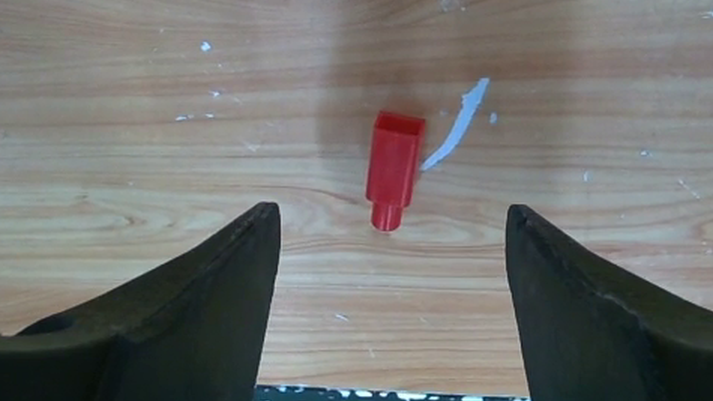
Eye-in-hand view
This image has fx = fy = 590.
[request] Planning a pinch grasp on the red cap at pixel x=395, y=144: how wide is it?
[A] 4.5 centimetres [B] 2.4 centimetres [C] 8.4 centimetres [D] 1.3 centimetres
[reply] [D] 1.3 centimetres
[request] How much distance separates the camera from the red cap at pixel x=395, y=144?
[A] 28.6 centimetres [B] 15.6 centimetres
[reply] [B] 15.6 centimetres
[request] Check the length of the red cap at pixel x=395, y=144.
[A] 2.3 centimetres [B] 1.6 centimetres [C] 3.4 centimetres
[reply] [C] 3.4 centimetres
